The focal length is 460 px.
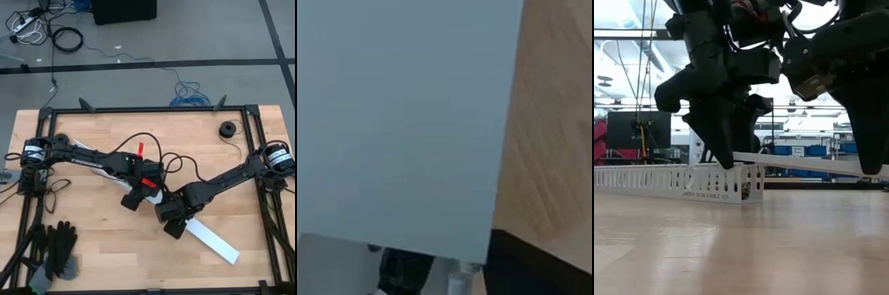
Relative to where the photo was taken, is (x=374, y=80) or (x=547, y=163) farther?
(x=547, y=163)

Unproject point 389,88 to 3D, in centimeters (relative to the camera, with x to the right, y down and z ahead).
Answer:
(-1.1, -1.2, 9.3)

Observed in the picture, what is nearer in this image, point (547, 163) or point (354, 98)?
point (354, 98)

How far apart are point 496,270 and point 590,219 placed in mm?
73

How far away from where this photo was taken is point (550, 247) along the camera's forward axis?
161mm

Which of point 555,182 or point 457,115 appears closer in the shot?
point 457,115

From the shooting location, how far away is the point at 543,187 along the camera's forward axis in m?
0.16

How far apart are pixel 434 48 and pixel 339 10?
2.1 cm

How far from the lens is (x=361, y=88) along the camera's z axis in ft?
0.30

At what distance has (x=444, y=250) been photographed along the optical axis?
0.09m

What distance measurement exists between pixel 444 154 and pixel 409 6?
0.100 feet

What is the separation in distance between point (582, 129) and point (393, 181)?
89mm

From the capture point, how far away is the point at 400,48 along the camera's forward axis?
93 millimetres

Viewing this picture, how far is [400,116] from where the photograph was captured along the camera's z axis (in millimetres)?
93

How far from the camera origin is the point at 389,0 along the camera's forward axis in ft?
0.31

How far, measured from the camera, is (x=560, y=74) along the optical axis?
16.1 cm

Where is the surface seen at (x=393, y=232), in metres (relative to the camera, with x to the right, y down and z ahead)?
(-0.010, 0.017, 0.091)

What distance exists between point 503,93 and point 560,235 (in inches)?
3.17

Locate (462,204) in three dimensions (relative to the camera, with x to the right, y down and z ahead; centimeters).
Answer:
(0.3, 1.1, 9.4)

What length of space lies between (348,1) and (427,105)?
0.086 feet

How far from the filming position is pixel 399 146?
0.09m
